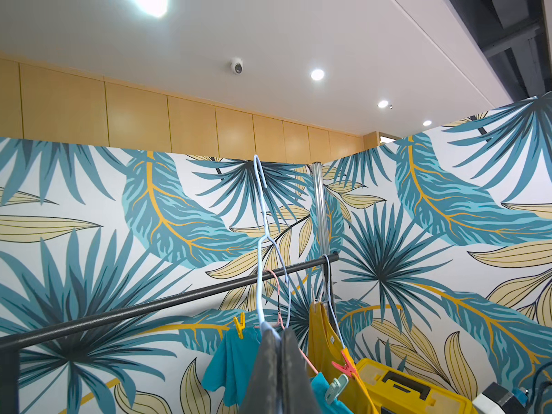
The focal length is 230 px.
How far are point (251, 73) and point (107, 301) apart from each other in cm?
221.6

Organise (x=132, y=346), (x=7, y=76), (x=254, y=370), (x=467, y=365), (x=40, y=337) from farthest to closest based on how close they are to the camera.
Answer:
(x=7, y=76) > (x=467, y=365) > (x=132, y=346) > (x=40, y=337) > (x=254, y=370)

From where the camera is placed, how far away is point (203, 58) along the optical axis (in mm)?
1996

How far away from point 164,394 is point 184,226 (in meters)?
0.444

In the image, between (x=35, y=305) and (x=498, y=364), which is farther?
(x=498, y=364)

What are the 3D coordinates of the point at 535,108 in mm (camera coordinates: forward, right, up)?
(559, 636, 225)

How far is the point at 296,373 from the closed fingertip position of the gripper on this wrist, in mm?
26

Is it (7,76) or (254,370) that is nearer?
(254,370)

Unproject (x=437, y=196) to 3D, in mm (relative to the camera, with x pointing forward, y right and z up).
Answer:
(734, 517, 31)

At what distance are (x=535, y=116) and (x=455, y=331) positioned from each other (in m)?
0.598

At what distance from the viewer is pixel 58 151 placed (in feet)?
1.821

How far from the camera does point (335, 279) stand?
107.8 centimetres

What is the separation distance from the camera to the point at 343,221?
3.363ft

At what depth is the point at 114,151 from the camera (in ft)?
2.062

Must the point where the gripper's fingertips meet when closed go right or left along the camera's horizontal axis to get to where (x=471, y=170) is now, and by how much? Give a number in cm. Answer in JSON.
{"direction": "right", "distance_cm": 56.7}

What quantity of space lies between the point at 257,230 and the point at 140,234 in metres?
0.400

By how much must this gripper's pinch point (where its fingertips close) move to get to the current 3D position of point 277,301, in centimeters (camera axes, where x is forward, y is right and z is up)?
(80.7, 0.7, -29.4)

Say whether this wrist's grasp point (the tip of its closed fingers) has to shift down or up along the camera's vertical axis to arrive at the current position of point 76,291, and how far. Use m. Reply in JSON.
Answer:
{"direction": "down", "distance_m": 0.138}

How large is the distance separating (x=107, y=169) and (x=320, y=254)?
2.876 feet

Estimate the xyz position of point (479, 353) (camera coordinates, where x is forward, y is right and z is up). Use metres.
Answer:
(0.676, 0.601, -0.404)

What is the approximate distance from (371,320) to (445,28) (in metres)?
2.446

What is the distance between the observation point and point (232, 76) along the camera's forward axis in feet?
7.492

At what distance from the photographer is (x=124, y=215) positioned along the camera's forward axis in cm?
63.1

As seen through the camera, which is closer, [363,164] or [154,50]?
[363,164]

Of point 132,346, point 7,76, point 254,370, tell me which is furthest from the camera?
point 7,76

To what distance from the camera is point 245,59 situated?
2.073 meters

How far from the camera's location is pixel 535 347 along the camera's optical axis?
1.928 feet
